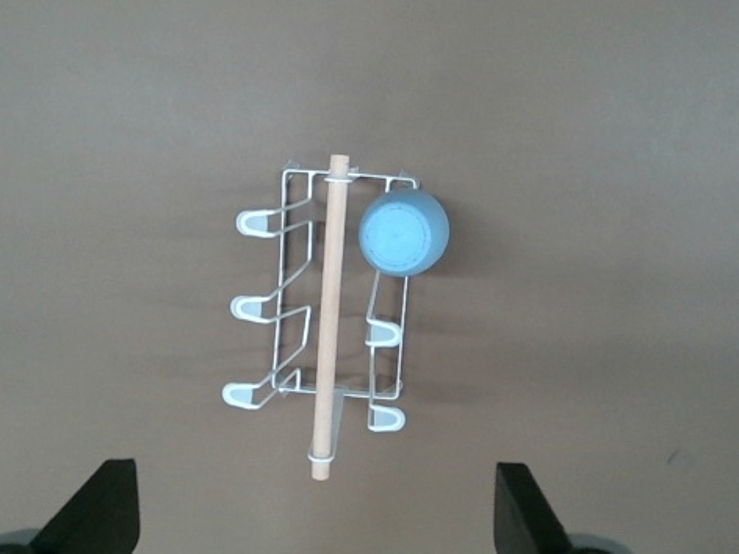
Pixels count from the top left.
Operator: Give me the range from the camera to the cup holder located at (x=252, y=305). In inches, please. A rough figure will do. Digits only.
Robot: 19
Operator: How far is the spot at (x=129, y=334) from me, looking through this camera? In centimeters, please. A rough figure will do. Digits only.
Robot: 64
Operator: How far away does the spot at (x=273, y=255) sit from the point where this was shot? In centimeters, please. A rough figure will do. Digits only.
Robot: 62
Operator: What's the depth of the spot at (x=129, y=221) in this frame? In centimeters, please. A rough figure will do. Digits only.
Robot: 62
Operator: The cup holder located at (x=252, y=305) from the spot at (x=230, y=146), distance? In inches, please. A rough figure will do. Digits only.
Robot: 8
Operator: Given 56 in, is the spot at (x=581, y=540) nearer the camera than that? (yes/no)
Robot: Yes.
